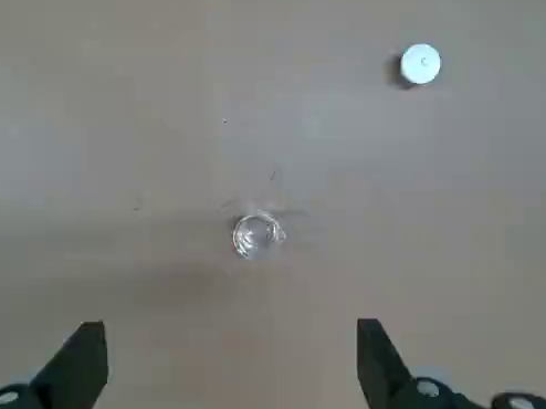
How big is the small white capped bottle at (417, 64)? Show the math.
Physical size ~ 5.4 cm
Endpoints: (399, 64), (441, 64)
Size in the image = 441 - 399 = 42 px
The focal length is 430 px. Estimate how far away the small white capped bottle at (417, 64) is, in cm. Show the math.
Depth = focal length * physical size / size in the image = 430 * 5.4 / 42 = 55.3 cm
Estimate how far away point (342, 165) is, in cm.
60.0
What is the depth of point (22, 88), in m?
0.601
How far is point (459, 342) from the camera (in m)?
0.605
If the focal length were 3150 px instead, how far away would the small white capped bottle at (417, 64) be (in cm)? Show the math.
Depth = focal length * physical size / size in the image = 3150 * 5.4 / 42 = 405.0 cm
